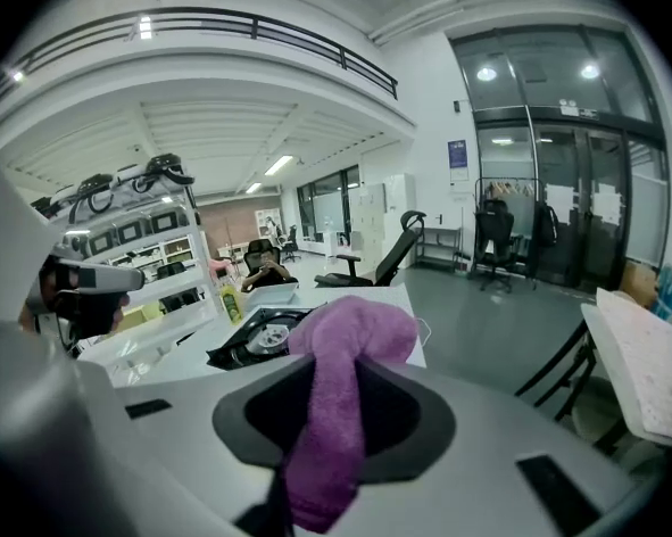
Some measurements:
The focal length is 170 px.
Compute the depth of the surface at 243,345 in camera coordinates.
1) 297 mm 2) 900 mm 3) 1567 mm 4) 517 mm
1
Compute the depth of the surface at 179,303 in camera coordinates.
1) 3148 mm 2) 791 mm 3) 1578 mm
3
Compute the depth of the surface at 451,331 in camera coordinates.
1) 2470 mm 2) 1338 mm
2
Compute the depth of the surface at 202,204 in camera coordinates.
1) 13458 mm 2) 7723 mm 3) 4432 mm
3
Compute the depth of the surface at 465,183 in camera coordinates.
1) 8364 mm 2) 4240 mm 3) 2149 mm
3
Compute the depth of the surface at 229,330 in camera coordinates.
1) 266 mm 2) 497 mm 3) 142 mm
2
